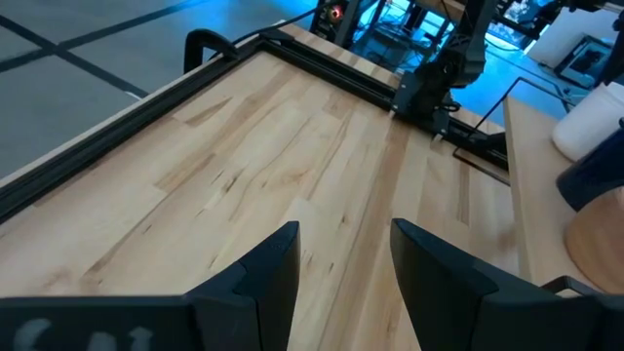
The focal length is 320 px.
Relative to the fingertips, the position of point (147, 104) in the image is higher.
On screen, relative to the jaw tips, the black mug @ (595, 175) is higher.
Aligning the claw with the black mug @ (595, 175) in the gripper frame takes 30 cm to the right and 6 cm down.
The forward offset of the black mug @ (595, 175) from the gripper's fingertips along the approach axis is 23 cm.
